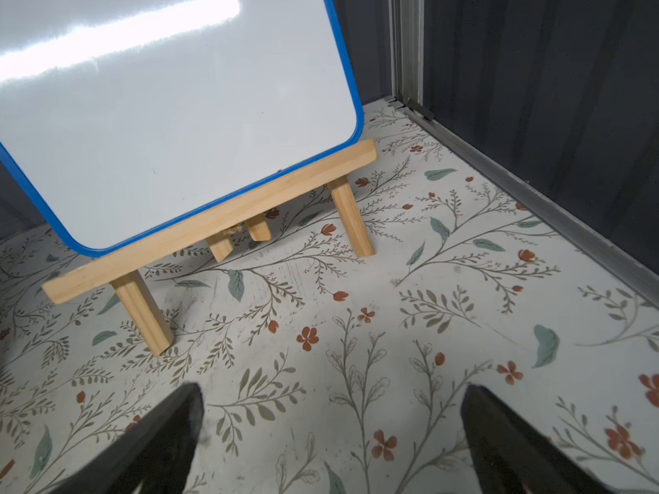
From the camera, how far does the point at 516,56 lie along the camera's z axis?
26.6 cm

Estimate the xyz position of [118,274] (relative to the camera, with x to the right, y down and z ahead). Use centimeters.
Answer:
(-13.5, 1.6, 18.0)

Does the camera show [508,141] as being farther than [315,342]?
Yes

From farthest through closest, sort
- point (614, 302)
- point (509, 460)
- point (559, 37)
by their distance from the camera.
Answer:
point (559, 37)
point (614, 302)
point (509, 460)

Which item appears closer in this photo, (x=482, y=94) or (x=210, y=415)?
(x=210, y=415)

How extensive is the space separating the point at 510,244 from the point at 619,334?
84 mm

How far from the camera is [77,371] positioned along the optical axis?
0.237 metres

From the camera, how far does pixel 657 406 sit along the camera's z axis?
0.474 feet

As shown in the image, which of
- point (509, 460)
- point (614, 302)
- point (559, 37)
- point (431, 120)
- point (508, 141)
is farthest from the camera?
point (431, 120)

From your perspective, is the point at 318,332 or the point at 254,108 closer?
the point at 254,108

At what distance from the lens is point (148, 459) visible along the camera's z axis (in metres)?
0.072

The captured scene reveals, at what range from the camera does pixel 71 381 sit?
0.759ft

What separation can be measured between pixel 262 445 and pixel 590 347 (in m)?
0.209

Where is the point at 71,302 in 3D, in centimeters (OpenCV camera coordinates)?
(-26.7, 5.3, 29.3)

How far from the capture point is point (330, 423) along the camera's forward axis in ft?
0.567

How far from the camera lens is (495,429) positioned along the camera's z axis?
0.256ft

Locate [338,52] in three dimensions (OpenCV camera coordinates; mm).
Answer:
(6, -118, 177)

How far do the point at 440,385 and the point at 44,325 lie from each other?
1.203 ft

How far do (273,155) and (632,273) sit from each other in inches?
11.14

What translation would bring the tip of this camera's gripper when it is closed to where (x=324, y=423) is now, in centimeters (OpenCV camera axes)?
(-0.5, 5.3, 7.8)

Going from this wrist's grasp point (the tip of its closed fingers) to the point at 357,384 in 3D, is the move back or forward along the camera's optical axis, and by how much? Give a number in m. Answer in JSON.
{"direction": "forward", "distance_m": 0.088}

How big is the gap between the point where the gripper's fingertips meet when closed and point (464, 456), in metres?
0.104

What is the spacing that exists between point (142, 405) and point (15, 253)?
0.352 m

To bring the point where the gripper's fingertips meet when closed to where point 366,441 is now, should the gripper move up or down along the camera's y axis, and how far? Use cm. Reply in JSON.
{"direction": "down", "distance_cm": 5.6}

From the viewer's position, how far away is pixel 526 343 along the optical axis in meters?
0.177

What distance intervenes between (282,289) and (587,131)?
288 mm

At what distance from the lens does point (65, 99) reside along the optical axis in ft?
0.504
